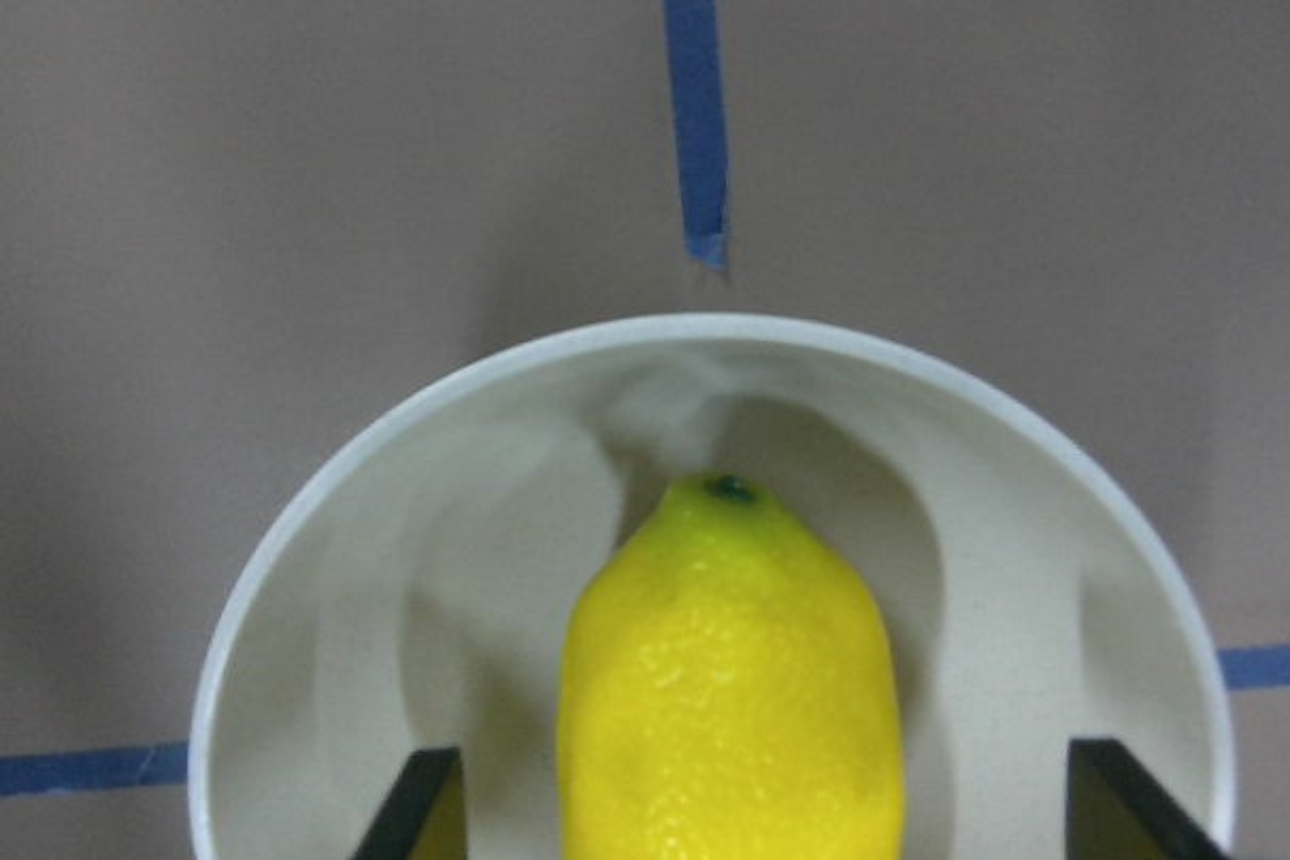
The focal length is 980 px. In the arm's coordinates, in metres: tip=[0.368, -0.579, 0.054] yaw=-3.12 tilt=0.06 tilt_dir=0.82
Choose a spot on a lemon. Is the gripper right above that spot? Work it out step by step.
Lemon: at (731, 750)
Where the gripper would land: (760, 771)
Error right in the picture ~ -0.005 m
Error up in the picture ~ 0.008 m
Picture right, in the arm's axes = (cos(yaw), sin(yaw)) = (cos(-3.12), sin(-3.12)) = (-1.000, -0.022)
Picture up, in the arm's axes = (-sin(yaw), cos(yaw)) = (0.022, -1.000)
Move = error right * picture right + error up * picture up = -0.005 * (-1.000, -0.022) + 0.008 * (0.022, -1.000) = (0.005, -0.008) m
New position = tip + move = (0.368, -0.579) + (0.005, -0.008) = (0.373, -0.587) m
Distance to move = sqrt(0.005**2 + (-0.008)**2) = 0.009 m
Lined up (within 0.02 m)? 0.009 < 0.02, so yes
